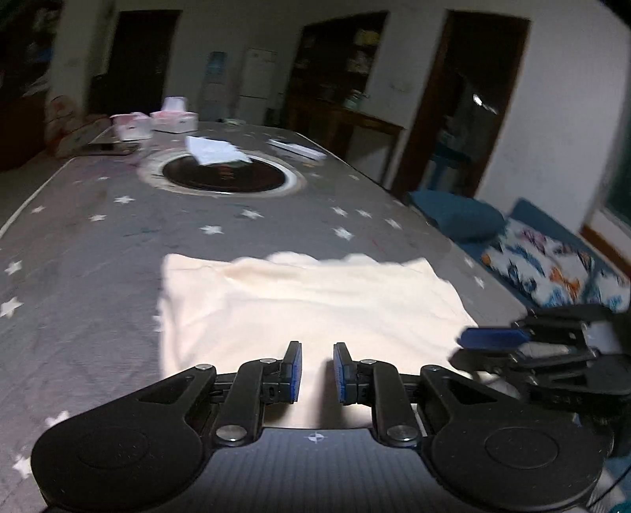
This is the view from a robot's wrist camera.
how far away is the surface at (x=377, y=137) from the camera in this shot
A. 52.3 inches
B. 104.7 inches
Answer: B. 104.7 inches
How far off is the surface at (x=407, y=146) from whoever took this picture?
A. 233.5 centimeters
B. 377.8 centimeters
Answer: A. 233.5 centimeters
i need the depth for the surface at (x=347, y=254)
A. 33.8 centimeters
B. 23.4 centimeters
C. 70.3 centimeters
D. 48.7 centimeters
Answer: A. 33.8 centimeters
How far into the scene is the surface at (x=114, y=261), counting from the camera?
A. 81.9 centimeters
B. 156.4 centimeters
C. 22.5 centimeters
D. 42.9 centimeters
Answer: C. 22.5 centimeters
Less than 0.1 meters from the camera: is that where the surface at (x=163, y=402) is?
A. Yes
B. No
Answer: A. Yes
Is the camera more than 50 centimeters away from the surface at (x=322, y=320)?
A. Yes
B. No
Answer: B. No
